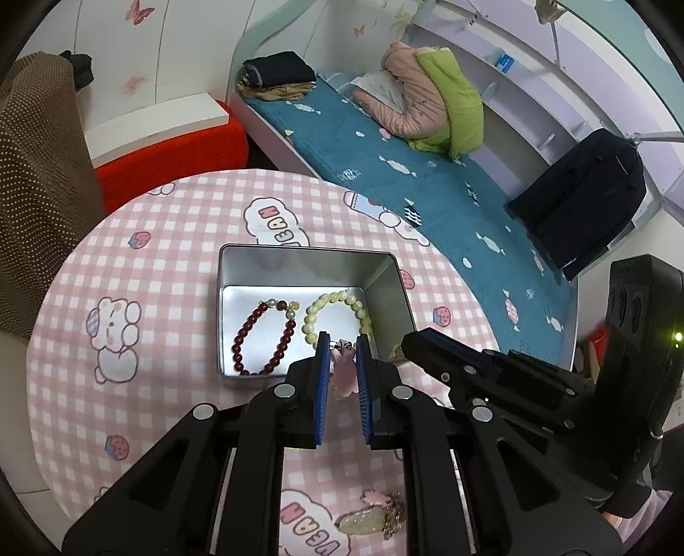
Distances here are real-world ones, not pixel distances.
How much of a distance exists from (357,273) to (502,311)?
76.1 centimetres

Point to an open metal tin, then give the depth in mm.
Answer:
(240, 274), 209 mm

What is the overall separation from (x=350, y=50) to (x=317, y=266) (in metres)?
1.66

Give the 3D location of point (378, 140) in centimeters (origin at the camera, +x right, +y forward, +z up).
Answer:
(15.7, 105.4, 59.8)

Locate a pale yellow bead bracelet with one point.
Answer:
(336, 314)

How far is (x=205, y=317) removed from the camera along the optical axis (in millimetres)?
204

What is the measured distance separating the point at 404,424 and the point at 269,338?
0.17m

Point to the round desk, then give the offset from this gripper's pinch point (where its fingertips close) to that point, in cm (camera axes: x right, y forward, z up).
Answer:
(163, 265), offset (-17.1, 7.8, 4.4)

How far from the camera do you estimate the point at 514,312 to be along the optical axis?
798 mm

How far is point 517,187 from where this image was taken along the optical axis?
1.31 m

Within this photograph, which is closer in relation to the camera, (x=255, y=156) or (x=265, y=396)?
(x=265, y=396)

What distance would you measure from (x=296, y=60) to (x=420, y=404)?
1.36 meters

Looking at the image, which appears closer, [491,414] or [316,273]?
[491,414]

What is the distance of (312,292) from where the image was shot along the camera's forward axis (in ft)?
0.82

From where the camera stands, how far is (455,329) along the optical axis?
0.30 metres

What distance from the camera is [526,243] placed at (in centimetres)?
114.1

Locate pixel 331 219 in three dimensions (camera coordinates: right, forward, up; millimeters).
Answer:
(-13, 312, 67)

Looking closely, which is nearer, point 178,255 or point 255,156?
point 178,255

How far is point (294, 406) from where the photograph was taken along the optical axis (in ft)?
0.24

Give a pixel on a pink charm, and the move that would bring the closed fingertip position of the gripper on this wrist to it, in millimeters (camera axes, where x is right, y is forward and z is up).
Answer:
(344, 371), offset (1, -8, -12)

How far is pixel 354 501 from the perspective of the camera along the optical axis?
0.16 metres

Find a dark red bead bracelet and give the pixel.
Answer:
(265, 338)
